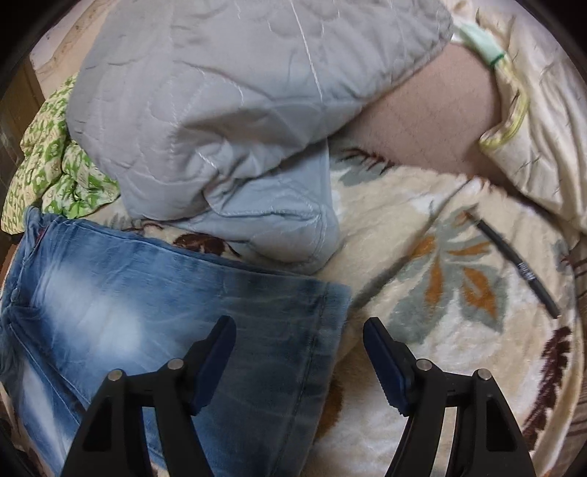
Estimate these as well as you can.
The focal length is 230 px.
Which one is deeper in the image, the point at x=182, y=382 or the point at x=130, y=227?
The point at x=130, y=227.

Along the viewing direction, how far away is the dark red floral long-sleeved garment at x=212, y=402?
Not in view.

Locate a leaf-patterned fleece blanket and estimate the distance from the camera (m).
x=433, y=257, 0.153 metres

